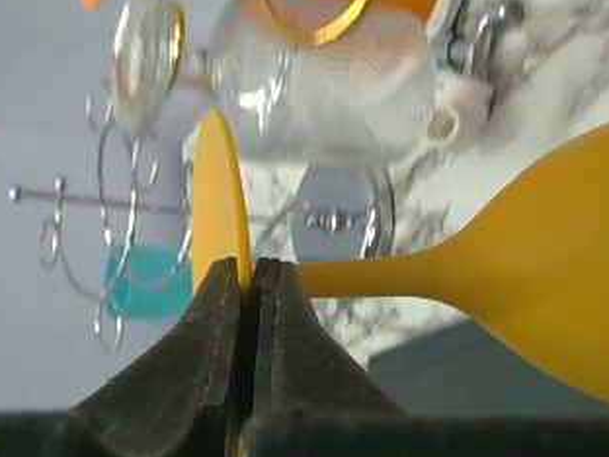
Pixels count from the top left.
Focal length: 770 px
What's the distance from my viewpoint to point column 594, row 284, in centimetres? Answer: Approximately 16.3 cm.
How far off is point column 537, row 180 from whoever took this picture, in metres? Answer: Roughly 0.179 m.
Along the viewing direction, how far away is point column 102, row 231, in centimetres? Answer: It's about 107.1 cm away.
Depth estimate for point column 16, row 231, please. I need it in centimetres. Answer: Looks like 100.9 cm.
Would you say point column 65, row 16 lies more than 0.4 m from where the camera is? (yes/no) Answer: yes
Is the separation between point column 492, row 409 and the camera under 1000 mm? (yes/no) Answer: yes
